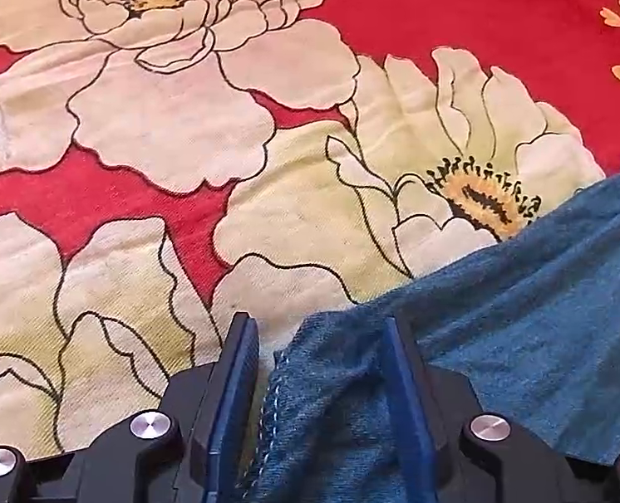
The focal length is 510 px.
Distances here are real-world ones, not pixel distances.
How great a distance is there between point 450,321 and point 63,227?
10.0 cm

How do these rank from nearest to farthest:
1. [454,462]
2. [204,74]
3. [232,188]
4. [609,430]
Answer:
[454,462], [609,430], [232,188], [204,74]

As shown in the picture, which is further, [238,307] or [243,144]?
[243,144]

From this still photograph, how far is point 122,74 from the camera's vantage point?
15.4 centimetres

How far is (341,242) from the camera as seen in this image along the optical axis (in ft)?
0.447

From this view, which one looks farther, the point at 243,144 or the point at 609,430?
the point at 243,144

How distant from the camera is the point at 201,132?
0.148 meters

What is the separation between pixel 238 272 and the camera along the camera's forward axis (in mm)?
126

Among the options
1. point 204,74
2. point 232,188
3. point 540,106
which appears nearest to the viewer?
point 232,188

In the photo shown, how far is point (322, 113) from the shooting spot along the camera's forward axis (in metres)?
0.163

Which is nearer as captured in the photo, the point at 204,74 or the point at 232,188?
the point at 232,188

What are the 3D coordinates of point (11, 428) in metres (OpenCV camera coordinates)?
(-0.065, 0.040, 0.094)

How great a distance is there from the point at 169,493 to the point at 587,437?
0.086 meters

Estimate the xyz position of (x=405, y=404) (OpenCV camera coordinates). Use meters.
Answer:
(0.017, 0.027, 0.086)

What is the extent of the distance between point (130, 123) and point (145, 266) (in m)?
0.050

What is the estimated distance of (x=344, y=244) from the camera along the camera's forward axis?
0.136m

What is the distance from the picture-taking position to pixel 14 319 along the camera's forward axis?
10.7 cm

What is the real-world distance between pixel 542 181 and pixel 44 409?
6.56 inches

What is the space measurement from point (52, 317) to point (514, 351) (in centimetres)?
10.7

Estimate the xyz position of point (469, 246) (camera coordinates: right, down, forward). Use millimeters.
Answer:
(46, -1, 143)

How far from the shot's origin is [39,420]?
0.096 m

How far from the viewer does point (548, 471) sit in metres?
0.065

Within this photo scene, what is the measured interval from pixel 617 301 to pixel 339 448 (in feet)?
0.272
